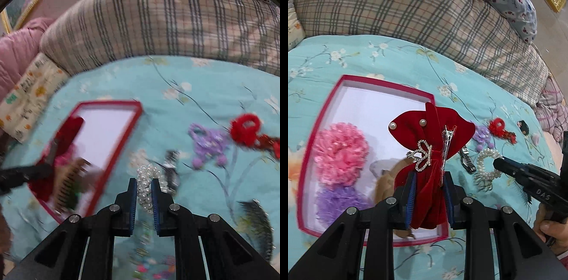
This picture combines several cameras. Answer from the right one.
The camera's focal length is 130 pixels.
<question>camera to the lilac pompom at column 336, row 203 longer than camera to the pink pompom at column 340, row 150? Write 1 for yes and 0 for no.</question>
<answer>0</answer>
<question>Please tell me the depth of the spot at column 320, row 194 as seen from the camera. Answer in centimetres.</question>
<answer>Depth: 11.4cm.</answer>
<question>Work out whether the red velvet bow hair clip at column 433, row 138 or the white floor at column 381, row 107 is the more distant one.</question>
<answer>It would be the white floor.</answer>
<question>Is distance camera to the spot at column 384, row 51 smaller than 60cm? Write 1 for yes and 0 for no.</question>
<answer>1</answer>
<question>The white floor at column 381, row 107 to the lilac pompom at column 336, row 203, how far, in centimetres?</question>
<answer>Best guess: 19.0cm.</answer>
